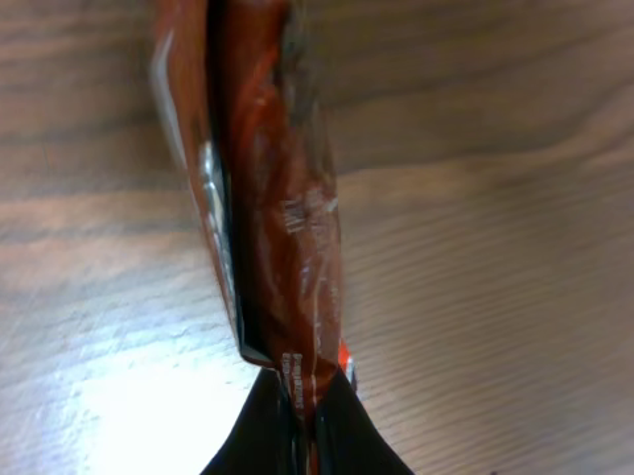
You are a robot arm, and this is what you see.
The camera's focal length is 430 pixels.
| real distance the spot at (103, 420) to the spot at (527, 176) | 20.8cm |
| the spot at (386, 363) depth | 19.1cm |
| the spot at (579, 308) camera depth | 22.4cm |
